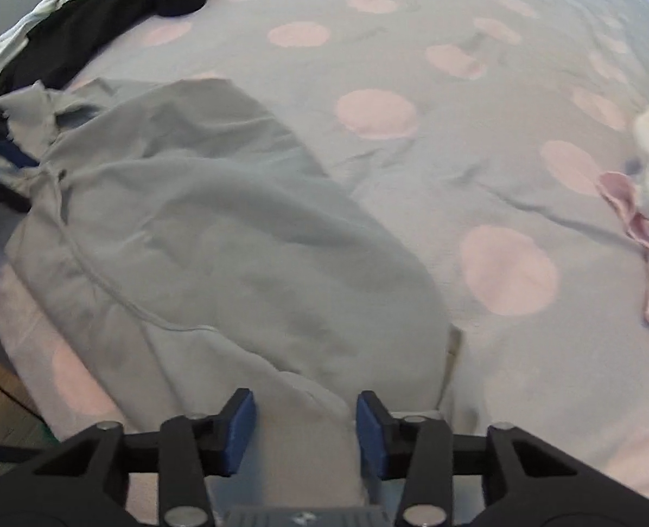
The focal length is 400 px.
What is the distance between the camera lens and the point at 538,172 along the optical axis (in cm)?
29.6

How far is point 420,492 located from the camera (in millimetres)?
61

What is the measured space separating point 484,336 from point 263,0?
51.7 cm

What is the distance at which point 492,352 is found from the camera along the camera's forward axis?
21.9cm

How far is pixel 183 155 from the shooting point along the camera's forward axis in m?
0.28

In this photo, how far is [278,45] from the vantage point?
1.319 feet

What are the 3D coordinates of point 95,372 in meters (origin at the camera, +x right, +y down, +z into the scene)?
(-0.137, 0.063, 0.210)

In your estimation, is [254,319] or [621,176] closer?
[254,319]

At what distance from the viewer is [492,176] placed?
292 mm

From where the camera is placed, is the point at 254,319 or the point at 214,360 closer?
the point at 214,360

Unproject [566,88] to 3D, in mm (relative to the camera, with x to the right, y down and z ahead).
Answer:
(276, -207, 374)

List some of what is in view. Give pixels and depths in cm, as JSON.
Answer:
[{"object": "black garment", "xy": [108, 9], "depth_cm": 42.8}]

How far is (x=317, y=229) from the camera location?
231mm

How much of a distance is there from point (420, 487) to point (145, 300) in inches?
7.77

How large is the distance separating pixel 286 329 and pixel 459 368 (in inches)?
3.57

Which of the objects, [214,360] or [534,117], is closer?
[214,360]

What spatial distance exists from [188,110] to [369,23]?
283 mm

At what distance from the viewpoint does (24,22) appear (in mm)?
423
